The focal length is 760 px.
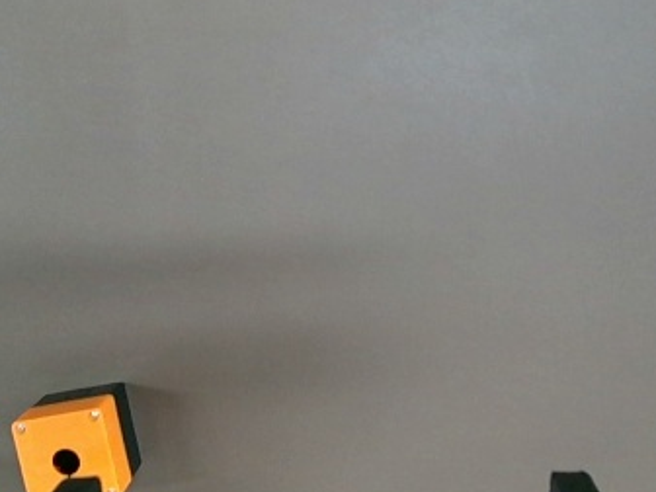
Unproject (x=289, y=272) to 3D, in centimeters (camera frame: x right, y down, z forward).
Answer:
(-3.1, 2.2, 64.6)

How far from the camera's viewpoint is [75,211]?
2.114 ft

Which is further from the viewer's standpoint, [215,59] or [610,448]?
[610,448]

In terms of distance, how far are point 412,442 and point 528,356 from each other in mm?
126

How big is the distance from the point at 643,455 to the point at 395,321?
255 millimetres

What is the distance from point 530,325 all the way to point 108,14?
0.437m

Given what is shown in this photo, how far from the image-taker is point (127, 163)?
25.05 inches

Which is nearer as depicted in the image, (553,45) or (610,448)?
(553,45)

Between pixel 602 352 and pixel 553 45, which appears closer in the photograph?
pixel 553 45

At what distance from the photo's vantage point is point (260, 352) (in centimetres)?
65.9

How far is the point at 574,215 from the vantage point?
2.065 feet

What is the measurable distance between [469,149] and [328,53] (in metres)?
0.141

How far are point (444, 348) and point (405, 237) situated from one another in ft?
0.338

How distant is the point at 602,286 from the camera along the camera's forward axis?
638 millimetres

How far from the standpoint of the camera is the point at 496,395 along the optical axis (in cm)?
65.7

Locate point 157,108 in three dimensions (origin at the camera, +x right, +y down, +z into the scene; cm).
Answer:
(-14.0, -11.4, 62.8)

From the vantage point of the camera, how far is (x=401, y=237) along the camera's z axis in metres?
0.638

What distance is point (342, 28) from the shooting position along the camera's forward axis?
0.612m

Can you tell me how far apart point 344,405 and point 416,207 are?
0.183 m

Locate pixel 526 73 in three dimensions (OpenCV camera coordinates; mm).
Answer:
(164, -143, 611)

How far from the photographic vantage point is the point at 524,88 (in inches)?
24.16
